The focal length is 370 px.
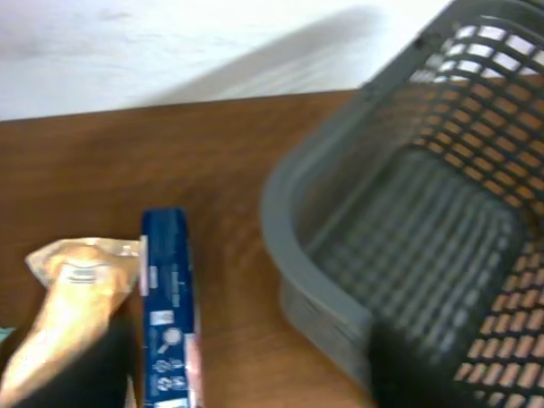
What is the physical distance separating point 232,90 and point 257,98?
5.0 centimetres

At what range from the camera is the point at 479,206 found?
58.6 centimetres

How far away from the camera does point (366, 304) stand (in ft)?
1.62

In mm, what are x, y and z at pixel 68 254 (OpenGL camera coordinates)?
(-261, -65, -463)

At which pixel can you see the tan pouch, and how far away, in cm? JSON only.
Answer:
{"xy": [70, 296], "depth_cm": 44.1}

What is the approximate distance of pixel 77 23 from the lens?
18.59 inches

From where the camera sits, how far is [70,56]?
51.0cm

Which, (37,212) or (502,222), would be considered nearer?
(37,212)

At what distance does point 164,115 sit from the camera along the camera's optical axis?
0.62 metres

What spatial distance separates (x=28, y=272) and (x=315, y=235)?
38.6 centimetres

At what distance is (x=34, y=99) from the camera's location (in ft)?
1.83

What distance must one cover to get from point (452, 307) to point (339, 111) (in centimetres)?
36.0

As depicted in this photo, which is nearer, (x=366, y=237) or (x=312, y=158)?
(x=312, y=158)

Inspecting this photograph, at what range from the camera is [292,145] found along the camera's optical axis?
62.2 cm

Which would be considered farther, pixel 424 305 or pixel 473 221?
pixel 473 221

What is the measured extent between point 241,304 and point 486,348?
32.1 centimetres

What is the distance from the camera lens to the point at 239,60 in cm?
58.3

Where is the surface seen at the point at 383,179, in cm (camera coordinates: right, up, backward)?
(17.7, 3.9, -58.9)
